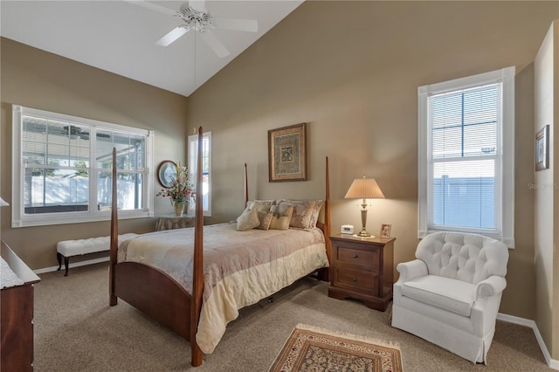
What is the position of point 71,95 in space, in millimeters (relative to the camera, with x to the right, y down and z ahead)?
(-3433, -1490, 4379)

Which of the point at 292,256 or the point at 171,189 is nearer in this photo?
the point at 292,256

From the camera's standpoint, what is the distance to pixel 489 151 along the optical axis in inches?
110

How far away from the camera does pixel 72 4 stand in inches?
135

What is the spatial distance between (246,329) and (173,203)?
371cm

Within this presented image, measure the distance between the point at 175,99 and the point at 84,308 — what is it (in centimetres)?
440

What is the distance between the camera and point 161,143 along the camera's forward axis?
18.5 ft

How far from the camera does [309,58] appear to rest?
4.16 m

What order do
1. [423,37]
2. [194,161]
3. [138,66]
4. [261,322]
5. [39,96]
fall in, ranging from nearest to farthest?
[261,322]
[423,37]
[39,96]
[138,66]
[194,161]

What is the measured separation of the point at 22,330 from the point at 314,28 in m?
4.59

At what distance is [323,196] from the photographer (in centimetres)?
401

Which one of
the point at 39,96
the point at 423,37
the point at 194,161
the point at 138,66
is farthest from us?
the point at 194,161

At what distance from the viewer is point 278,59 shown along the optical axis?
14.8 feet

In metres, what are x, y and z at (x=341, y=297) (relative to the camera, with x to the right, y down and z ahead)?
(0.75, 1.33, 3.17)

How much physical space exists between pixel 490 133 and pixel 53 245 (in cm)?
615

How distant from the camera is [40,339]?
2.31 metres

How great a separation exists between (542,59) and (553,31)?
33 centimetres

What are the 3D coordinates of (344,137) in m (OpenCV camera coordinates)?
(0.93, -0.69, 3.79)

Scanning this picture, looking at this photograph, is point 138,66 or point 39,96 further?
point 138,66

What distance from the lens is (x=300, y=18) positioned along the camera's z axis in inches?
167

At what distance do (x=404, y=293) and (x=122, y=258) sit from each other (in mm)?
2846

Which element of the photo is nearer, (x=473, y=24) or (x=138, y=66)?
(x=473, y=24)

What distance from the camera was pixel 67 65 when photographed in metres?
4.31
